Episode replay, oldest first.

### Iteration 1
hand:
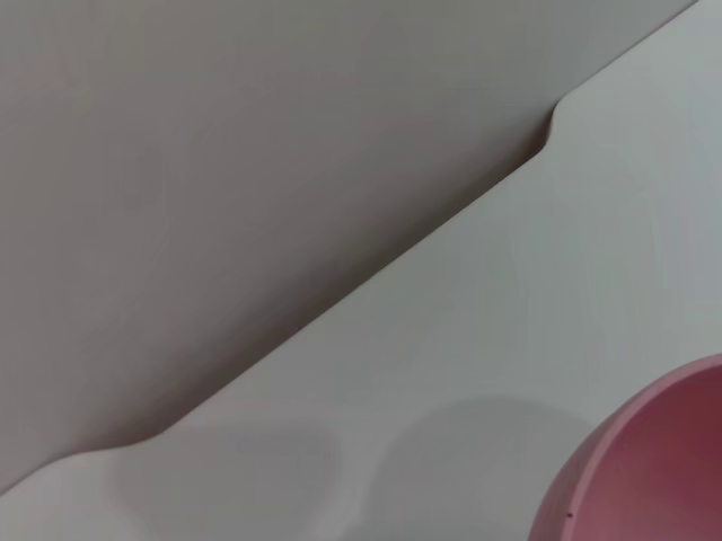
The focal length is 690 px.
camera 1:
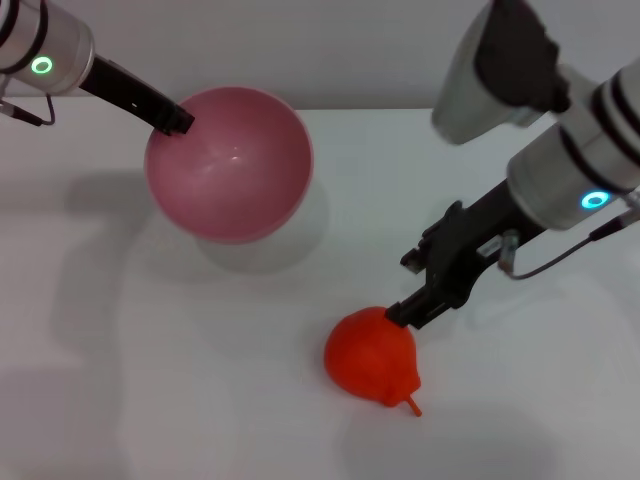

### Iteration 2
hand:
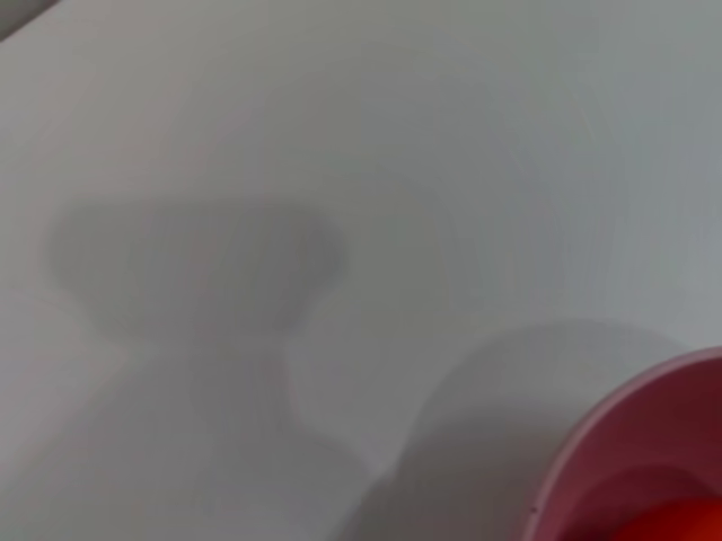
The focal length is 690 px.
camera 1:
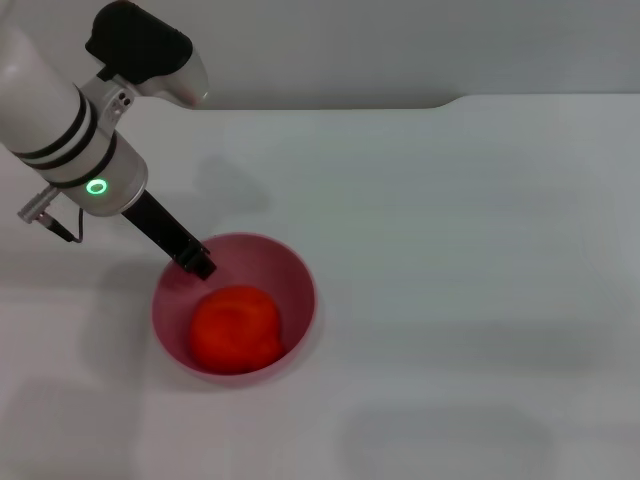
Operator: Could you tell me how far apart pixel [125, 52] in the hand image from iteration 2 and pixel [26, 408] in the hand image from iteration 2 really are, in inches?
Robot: Around 6 inches, point to point.
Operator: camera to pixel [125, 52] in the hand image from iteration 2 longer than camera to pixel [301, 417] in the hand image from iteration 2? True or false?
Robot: True.
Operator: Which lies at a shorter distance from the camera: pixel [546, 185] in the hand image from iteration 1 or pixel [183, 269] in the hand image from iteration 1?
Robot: The nearer one is pixel [183, 269] in the hand image from iteration 1.
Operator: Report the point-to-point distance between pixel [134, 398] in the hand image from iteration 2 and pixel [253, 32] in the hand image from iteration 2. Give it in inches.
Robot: Best guess: 6 inches.
